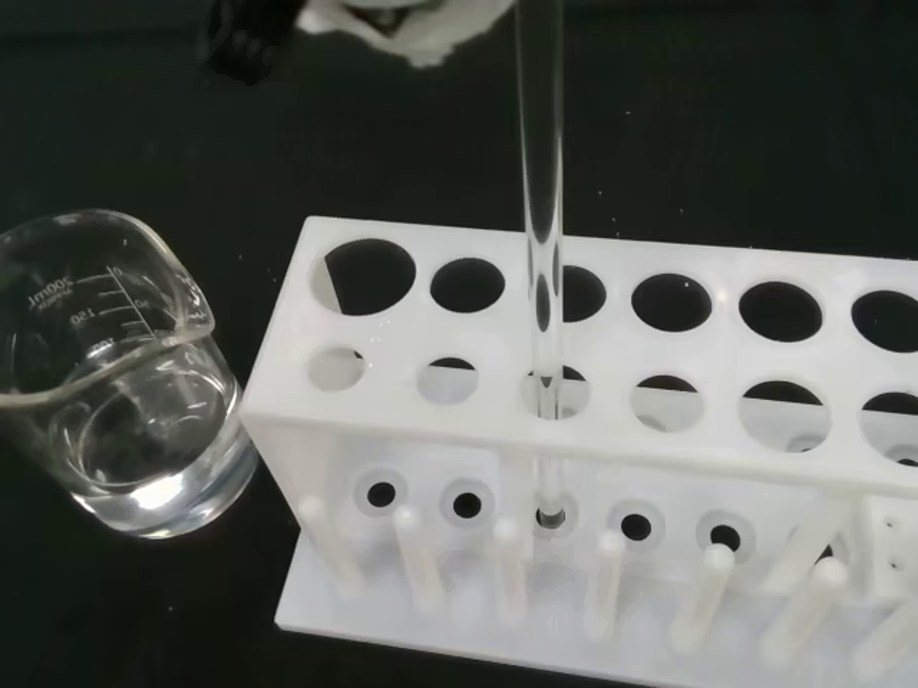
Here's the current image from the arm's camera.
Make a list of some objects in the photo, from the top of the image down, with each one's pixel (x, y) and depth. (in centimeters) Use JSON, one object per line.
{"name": "clear glass beaker", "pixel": [114, 377], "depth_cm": 22.7}
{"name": "white test tube rack", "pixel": [716, 502], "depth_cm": 29.4}

